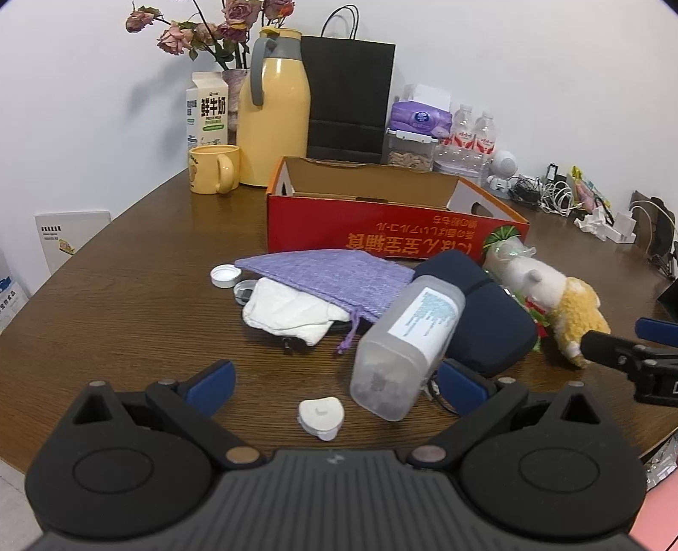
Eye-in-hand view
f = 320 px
1. Of the point at <577, 367> and the point at <212, 93>, which lies nearer to the camera?
A: the point at <577, 367> B: the point at <212, 93>
A
2. I want to know how far the point at <315, 146> is from the camera.
A: 1023 mm B: 672 mm
B
3. Note to self: check how much farther the point at <164, 82> is from the camera than the point at <300, 135>.
A: 255 mm B: 88 mm C: 150 mm
B
4. Distance of the point at <261, 324> from the lens?
A: 383 mm B: 113 mm C: 208 mm
C
5. What depth would a depth sensor at the camera report for the point at <436, 417>?
A: 190 mm B: 408 mm
A
